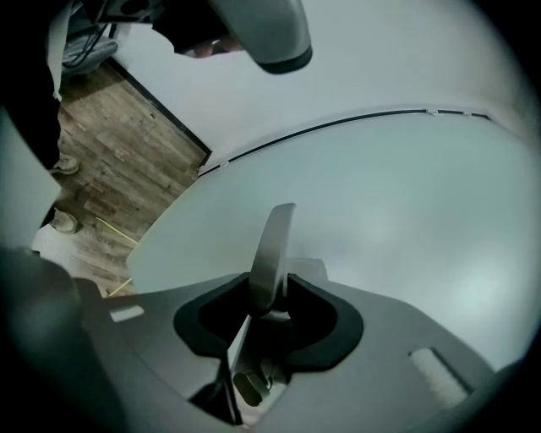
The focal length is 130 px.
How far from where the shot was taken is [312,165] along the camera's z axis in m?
0.47

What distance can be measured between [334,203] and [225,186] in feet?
1.78

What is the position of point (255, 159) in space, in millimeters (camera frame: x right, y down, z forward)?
(-83, -306, 671)

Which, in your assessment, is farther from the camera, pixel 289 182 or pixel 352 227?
pixel 289 182

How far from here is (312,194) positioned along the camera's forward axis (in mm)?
405

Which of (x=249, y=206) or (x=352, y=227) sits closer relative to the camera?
(x=352, y=227)

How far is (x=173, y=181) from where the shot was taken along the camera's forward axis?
31.33 inches

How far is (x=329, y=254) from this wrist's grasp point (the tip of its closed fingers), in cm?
25.0

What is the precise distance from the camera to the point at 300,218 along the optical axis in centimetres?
38.5

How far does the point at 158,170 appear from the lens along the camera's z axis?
0.69 metres

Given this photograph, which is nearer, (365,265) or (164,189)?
(365,265)

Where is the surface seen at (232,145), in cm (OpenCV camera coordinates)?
(-29.0, -51.5, 86.8)

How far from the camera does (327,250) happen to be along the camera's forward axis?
30.5cm

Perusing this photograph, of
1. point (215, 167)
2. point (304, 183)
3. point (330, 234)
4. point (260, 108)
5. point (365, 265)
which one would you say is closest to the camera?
point (365, 265)

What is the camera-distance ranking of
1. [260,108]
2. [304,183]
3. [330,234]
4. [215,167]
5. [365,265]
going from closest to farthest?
[365,265] < [330,234] < [304,183] < [260,108] < [215,167]

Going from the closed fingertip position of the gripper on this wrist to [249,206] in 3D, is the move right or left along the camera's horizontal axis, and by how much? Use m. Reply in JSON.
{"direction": "left", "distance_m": 0.077}

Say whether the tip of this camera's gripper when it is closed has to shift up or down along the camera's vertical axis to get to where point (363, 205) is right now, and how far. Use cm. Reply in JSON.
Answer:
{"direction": "up", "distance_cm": 8.0}

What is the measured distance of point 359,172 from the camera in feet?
1.17

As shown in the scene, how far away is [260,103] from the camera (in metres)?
0.57

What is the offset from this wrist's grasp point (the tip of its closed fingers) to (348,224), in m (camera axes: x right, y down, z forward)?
(0.214, -0.027, 0.201)

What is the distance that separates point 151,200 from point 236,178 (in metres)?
0.61

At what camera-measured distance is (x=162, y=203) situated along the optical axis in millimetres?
729

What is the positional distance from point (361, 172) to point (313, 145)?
26.2 centimetres

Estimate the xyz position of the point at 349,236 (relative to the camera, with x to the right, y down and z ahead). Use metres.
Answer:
(0.201, 0.055, 0.294)

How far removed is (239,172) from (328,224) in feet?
1.77

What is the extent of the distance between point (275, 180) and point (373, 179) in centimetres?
35.8

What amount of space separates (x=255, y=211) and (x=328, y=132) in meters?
0.50
